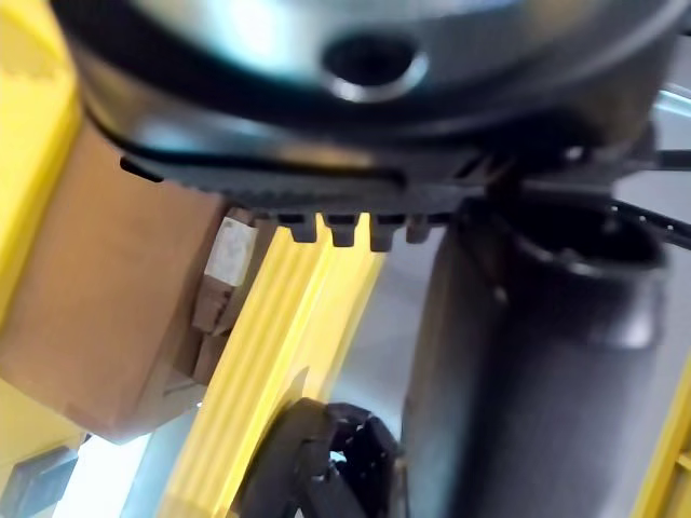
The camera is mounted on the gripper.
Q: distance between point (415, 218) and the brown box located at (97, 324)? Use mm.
621 mm.
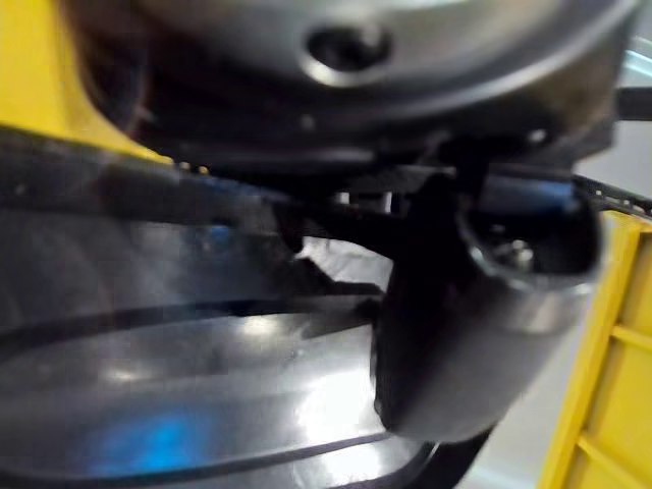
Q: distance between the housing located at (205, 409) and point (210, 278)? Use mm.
44 mm.
